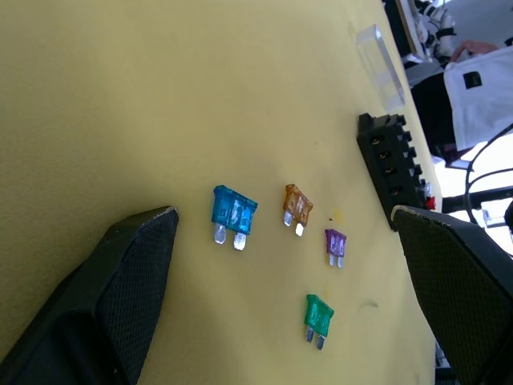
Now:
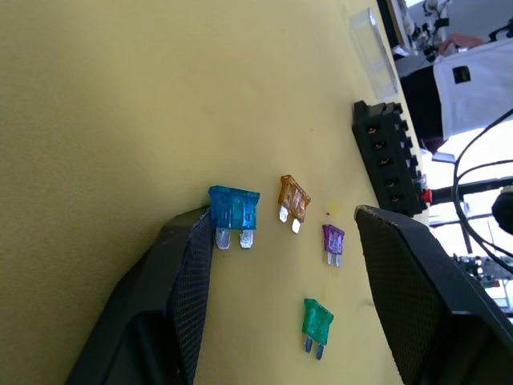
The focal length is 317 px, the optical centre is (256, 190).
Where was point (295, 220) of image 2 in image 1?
[298, 224]
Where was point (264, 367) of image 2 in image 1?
[268, 350]
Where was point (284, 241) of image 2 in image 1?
[287, 243]
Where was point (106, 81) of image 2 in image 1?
[139, 110]
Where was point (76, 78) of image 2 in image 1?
[118, 109]
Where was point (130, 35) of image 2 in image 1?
[158, 72]
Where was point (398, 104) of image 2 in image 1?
[401, 116]
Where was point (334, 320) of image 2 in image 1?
[335, 315]
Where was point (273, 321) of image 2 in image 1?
[277, 311]
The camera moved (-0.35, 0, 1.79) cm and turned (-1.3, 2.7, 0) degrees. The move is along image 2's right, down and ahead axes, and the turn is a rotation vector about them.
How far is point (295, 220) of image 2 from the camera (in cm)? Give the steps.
Same point in image 1: (298, 224)
Lens distortion: small
Without the rotation = (298, 224) rotated by (1.3, -2.7, 0) degrees = (283, 217)
Parallax in x = 283 − 295 = -12 px
Pixels from centre = 283 − 256 = 27 px
Depth = (focal length × move right − pixels from centre × move ahead) / parallax = (317 × (-0.35) − 27 × 1.79) / (-12) = (-110.95 − 48.33) / (-12) = -159.28 / (-12) = 13.3 cm
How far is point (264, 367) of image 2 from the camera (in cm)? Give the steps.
Same point in image 1: (268, 350)
Lens distortion: small
Without the rotation = (268, 350) rotated by (1.3, -2.7, 0) degrees = (253, 341)
Parallax in y = 341 − 367 = -26 px
Pixels from centre = 341 − 190 = 151 px
Depth = (focal length × move down − pixels from centre × move ahead) / parallax = (317 × 0 − 151 × 1.79) / (-26) = (0 − 270.29) / (-26) = -270.29 / (-26) = 10.4 cm
